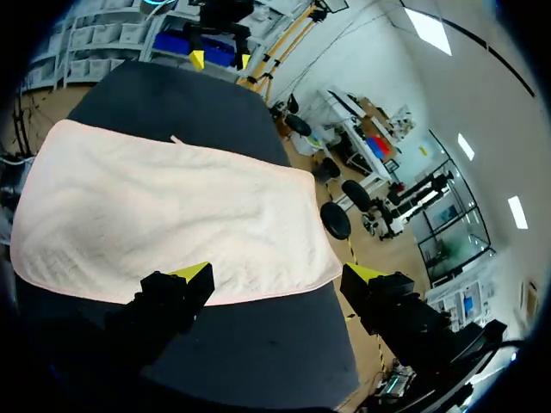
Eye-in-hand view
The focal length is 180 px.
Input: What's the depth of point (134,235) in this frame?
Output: 20.8 centimeters.
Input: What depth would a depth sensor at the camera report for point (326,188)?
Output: 209.1 centimeters.
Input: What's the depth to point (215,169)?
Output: 37.5 centimeters.
